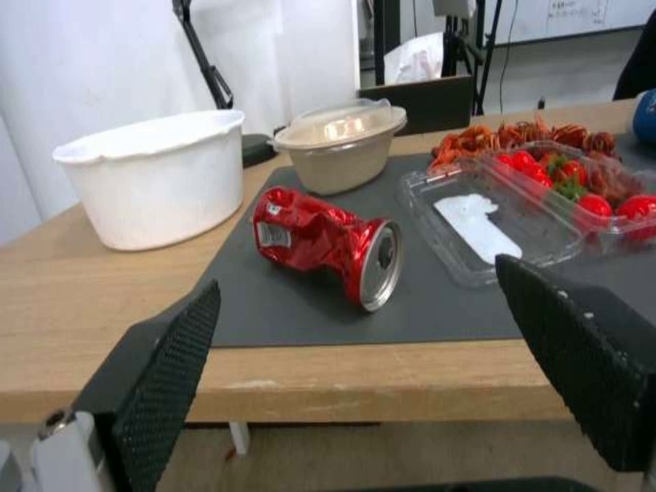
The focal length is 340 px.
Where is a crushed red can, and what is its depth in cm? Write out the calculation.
Location: (304, 233)
Edge pixels: (257, 204), (399, 275)
Apparent size = √((399 − 257)² + (275 − 204)²) = 159 px
Actual size ≈ 13.1 cm
Depth = focal length × actual size / apparent size = 340 × 13.1 / 159 = 28.0 cm
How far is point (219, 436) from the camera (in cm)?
115.0
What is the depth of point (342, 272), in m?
0.230
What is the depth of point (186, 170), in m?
0.359
